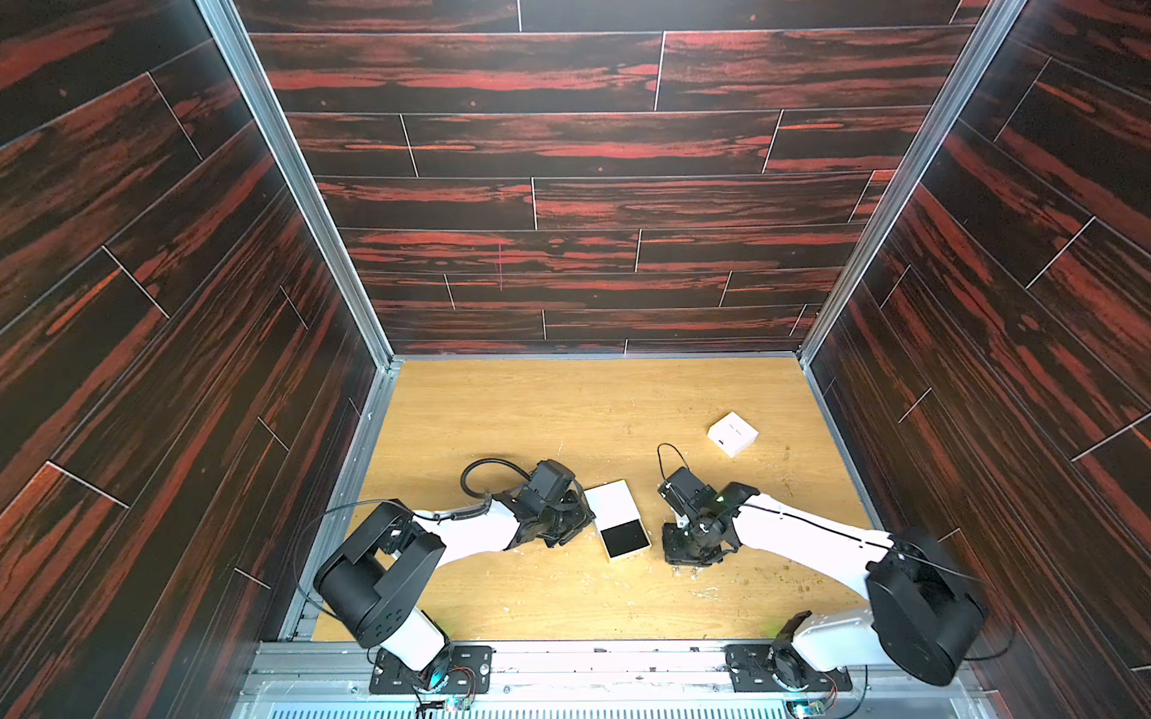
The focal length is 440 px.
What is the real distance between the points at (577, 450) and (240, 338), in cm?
67.8
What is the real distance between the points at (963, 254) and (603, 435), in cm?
75.2
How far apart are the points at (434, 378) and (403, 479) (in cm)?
30.9
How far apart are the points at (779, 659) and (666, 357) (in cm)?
76.6
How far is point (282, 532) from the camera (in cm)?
83.9
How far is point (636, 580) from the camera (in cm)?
85.1
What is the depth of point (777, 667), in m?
0.68
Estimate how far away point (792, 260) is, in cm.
101.8
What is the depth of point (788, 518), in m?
0.56
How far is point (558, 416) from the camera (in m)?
1.10
